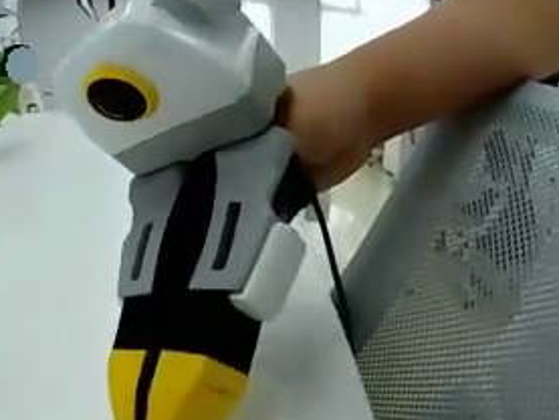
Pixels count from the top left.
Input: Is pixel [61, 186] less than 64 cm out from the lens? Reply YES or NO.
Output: YES
